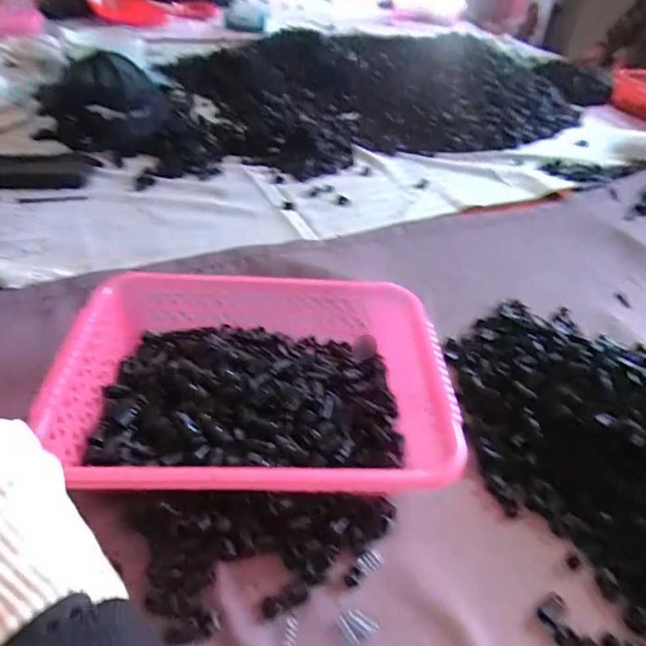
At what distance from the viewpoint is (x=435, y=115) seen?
3.116 ft

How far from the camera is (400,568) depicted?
34.4 cm

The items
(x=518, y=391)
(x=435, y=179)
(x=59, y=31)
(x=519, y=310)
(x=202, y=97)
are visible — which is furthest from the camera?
(x=59, y=31)

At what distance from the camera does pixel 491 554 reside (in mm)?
360

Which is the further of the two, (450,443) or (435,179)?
(435,179)

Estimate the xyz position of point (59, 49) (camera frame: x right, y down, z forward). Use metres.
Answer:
(-0.660, -0.685, 1.163)

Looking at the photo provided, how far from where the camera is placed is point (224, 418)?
377 mm

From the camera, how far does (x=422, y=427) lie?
0.38 metres

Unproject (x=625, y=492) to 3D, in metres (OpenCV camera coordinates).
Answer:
(0.240, 0.134, 0.367)

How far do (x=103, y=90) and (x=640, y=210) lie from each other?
0.97m

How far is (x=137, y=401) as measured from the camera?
38.9 cm

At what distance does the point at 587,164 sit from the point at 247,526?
904 millimetres

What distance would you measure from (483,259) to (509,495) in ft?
1.09

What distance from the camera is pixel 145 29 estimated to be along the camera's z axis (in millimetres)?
1310

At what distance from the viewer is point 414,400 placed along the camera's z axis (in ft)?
1.34

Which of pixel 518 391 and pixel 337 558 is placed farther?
pixel 518 391

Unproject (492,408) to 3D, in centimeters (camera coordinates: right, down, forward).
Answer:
(16.1, 8.1, 44.0)

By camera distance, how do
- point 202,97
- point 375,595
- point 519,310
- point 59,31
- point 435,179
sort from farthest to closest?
point 59,31 > point 202,97 > point 435,179 > point 519,310 > point 375,595

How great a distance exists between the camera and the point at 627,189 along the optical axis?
82.4 centimetres

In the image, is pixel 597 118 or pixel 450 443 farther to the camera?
pixel 597 118

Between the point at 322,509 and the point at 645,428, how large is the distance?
269 mm

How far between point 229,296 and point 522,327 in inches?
12.69

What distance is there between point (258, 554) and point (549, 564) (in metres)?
0.22
